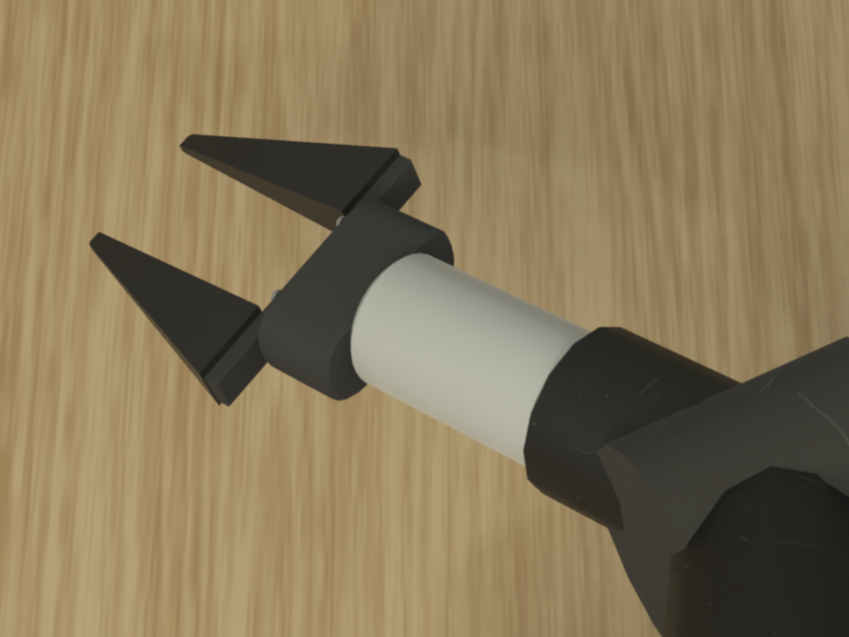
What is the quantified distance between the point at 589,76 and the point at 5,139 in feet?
0.836

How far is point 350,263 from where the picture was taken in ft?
2.217

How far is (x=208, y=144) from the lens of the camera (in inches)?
29.31

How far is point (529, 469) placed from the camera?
62.2 centimetres

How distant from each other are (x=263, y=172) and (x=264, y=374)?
149mm

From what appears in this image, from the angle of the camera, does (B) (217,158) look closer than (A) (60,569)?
Yes

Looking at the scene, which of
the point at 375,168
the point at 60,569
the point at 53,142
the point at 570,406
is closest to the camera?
the point at 570,406

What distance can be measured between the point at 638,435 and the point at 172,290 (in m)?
0.191

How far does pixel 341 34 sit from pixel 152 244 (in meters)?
0.131

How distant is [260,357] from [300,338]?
2.5cm

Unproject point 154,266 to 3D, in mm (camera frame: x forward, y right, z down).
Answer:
(713, -92, -18)

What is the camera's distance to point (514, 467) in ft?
2.747

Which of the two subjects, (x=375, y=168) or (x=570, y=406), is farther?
(x=375, y=168)

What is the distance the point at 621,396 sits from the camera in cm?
60.0

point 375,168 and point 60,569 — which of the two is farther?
point 60,569

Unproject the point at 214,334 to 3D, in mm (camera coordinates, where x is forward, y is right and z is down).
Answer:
(682, -68, 5)

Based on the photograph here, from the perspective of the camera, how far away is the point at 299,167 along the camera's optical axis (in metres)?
0.720

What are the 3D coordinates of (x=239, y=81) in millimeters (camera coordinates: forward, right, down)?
(915, -81, -103)

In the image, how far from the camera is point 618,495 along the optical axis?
0.597 metres

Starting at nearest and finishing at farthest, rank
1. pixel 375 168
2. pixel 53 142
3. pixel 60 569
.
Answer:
pixel 375 168, pixel 60 569, pixel 53 142

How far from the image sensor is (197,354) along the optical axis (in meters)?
0.679

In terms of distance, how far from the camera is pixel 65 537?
2.698ft

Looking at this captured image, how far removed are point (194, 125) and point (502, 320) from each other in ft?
1.011
